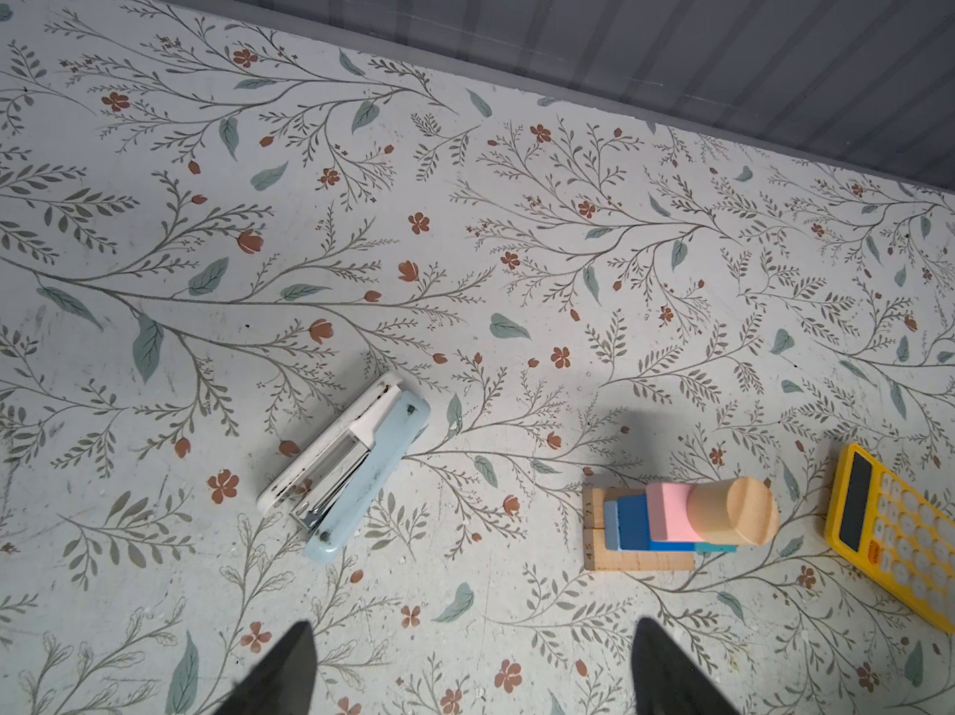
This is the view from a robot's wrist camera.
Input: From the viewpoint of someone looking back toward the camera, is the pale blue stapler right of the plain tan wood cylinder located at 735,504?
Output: yes
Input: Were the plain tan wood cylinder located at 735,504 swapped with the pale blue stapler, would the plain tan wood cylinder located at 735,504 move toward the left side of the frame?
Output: yes
